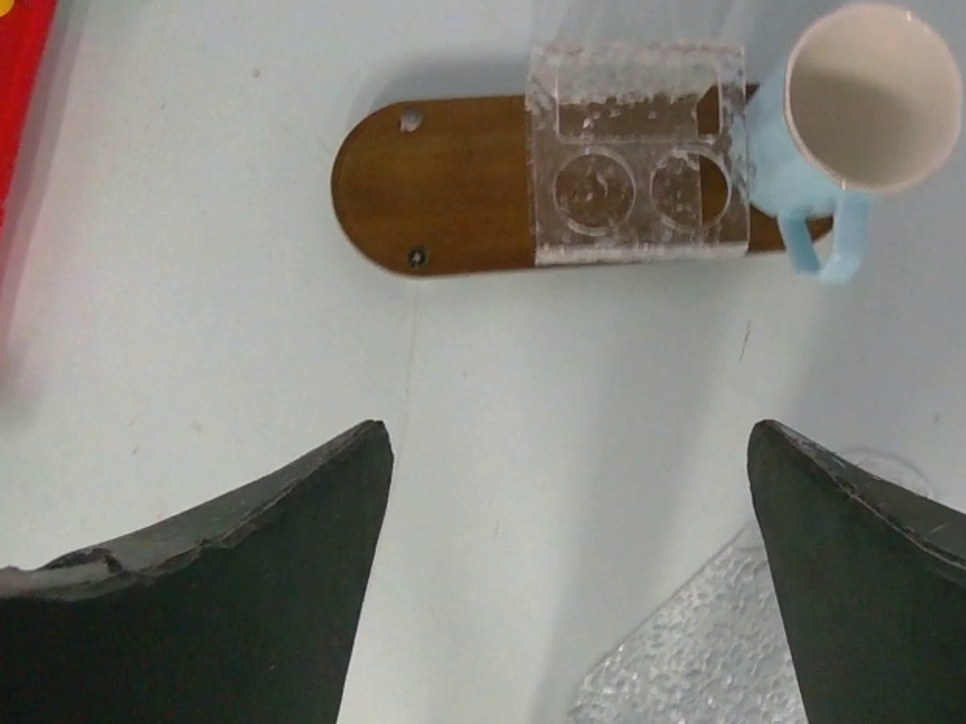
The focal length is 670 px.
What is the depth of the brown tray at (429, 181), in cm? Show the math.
Real size ≈ 9.9 cm
Edge pixels: (425, 100), (437, 275)
Size in pixels = √((437 - 425)² + (275 - 100)²) = 175 px
Depth = focal length × real size / size in pixels = 670 × 9.9 / 175 = 37.9 cm
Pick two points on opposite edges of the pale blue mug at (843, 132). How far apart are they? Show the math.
Real size ≈ 7.7 cm
Edge pixels: (771, 74), (909, 186)
Size in pixels = √((909 - 771)² + (186 - 74)²) = 178 px
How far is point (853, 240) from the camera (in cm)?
29.6
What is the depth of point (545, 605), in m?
0.412
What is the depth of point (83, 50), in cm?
38.3
